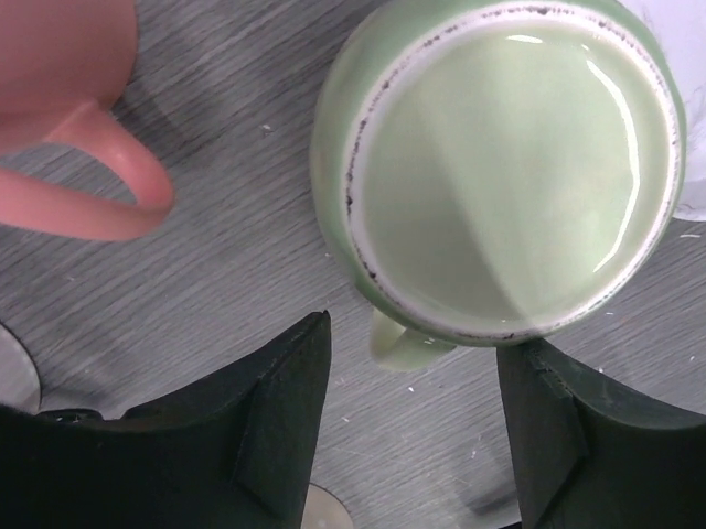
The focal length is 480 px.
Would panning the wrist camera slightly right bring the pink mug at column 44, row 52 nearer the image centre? no
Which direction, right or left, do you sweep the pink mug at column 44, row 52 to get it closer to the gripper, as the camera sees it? right
